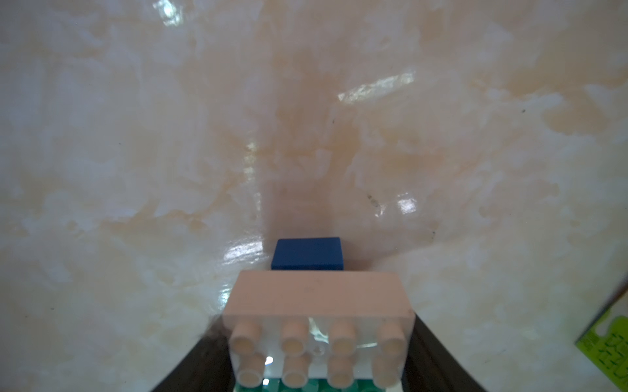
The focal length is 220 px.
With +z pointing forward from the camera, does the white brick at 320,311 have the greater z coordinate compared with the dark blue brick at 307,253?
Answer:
no
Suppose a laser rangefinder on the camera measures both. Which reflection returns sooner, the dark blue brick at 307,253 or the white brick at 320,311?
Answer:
the white brick
